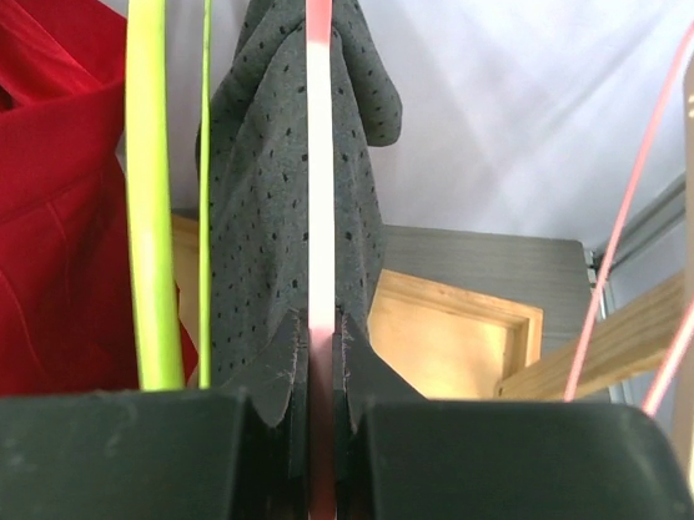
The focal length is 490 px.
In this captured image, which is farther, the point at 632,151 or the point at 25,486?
the point at 632,151

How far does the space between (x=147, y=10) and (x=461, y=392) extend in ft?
1.786

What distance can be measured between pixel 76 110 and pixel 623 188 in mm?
606

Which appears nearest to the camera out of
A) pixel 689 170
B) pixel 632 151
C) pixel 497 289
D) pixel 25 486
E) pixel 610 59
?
pixel 25 486

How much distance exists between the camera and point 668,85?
0.444 m

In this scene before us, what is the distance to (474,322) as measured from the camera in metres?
0.637

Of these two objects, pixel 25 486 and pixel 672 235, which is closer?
pixel 25 486

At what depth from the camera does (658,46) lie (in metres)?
0.441

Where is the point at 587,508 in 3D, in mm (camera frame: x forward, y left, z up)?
(31, -15, -16)

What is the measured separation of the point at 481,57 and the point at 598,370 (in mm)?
298

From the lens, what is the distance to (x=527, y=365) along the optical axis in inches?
21.99

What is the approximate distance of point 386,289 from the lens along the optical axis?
24.71 inches

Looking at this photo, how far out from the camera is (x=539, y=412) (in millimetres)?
35

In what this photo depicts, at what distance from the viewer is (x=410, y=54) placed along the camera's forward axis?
46.8 centimetres

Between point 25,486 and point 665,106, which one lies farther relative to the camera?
point 665,106

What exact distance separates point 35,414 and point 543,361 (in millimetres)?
503

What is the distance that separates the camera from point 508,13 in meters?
0.424

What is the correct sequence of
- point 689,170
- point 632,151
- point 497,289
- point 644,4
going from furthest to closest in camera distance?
point 497,289 > point 632,151 > point 644,4 > point 689,170

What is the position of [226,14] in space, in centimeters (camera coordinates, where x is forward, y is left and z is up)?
(43.5, 10.8, 22.1)

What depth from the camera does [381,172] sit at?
2.039 ft

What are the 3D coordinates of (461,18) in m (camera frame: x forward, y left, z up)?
(0.432, -0.100, 0.213)

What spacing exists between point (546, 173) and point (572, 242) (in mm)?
163

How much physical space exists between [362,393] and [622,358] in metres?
0.329
